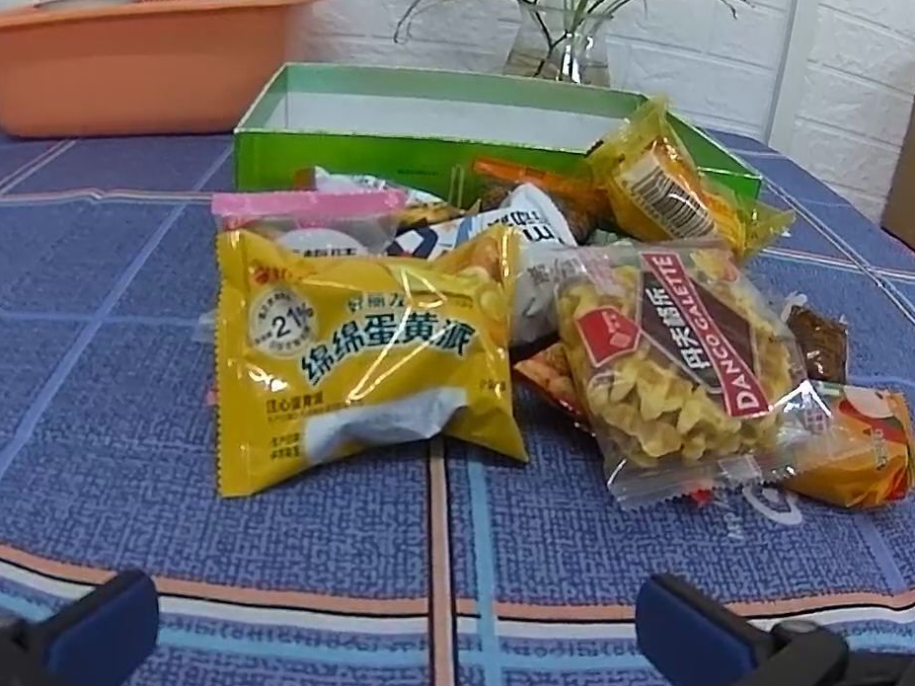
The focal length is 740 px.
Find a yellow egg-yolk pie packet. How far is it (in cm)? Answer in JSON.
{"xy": [362, 367], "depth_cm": 23.6}
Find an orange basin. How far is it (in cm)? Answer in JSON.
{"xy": [145, 61], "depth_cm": 51.9}
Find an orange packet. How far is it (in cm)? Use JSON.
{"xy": [861, 446], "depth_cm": 23.3}
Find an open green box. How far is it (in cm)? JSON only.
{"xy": [343, 140], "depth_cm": 34.1}
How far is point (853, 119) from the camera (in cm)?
76.3
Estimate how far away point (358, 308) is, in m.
0.24
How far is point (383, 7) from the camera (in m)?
0.73
